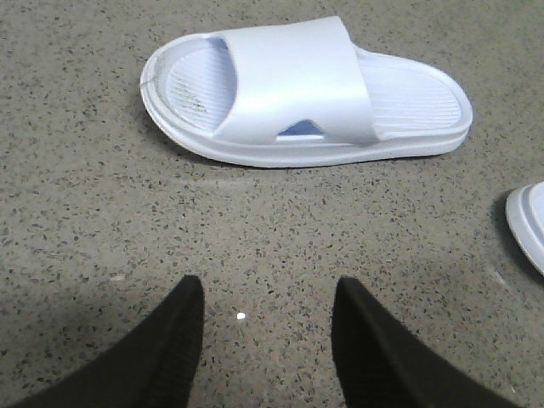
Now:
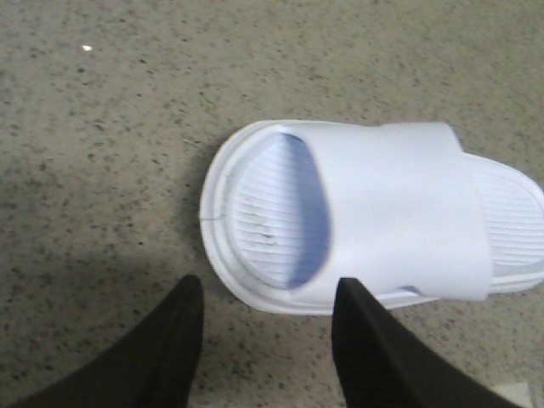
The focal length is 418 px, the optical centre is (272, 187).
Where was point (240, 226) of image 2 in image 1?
[172, 94]
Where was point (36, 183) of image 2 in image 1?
[25, 84]
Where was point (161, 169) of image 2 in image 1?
[118, 76]
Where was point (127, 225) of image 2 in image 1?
[92, 110]
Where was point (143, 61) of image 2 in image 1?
[103, 11]
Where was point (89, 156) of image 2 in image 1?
[63, 69]
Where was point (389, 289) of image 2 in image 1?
[293, 126]
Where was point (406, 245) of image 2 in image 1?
[298, 89]
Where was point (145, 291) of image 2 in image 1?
[108, 150]
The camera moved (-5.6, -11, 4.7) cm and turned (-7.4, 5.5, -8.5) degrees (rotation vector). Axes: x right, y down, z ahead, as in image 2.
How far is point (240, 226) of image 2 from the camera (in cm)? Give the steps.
Match in image 1: (172, 94)
Lens distortion: small
Without the rotation = (172, 94) rotated by (7.4, -5.5, 8.5) degrees = (144, 14)
Shift in y = 14 - 226 = -212 px
Pixels from centre = 14 - 187 = -173 px
Depth = (focal length * move down - pixels from centre * move ahead) / shift = (418 * (-11) - (-173) * 4.7) / (-212) = (-4598 - (-813.1)) / (-212) = -3784.9 / (-212) = 17.9 cm
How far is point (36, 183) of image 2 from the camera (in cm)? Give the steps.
Match in image 1: (25, 84)
Lens distortion: small
Without the rotation = (25, 84) rotated by (7.4, -5.5, 8.5) degrees = (-22, -28)
Shift in y = -28 - 183 = -211 px
Pixels from centre = -28 - 187 = -215 px
Depth = (focal length * move down - pixels from centre * move ahead) / shift = (418 * (-11) - (-215) * 4.7) / (-211) = (-4598 - (-1010.5)) / (-211) = -3587.5 / (-211) = 17.0 cm
